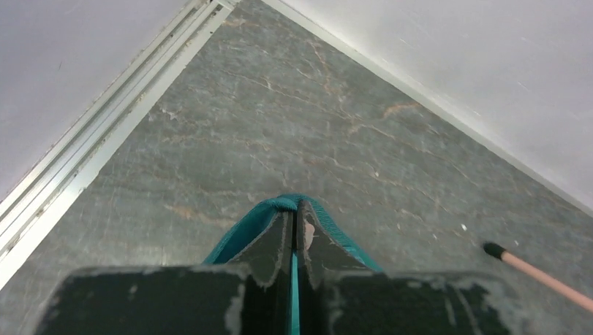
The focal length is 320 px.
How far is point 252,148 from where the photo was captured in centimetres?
41.8

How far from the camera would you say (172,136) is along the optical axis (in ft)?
1.30

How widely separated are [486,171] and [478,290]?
55.7cm

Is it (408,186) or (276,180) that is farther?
(408,186)

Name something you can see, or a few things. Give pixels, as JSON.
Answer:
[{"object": "hem", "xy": [334, 228]}]

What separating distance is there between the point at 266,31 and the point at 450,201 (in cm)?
37.7

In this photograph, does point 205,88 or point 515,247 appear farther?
point 515,247

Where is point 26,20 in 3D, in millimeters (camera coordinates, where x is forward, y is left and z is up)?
(279, 237, 129)

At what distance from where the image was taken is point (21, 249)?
32.6cm

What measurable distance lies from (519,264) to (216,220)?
41.1 cm

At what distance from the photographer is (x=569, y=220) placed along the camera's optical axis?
1.716 feet

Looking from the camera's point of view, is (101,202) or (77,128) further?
(77,128)

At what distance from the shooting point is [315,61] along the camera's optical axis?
1.577 ft

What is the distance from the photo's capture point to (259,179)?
1.341 ft

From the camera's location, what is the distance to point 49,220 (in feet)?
1.11

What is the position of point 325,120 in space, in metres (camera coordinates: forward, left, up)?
(0.457, -0.042, 0.068)

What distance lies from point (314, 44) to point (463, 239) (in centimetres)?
37.1

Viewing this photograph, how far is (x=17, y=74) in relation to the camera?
0.982ft
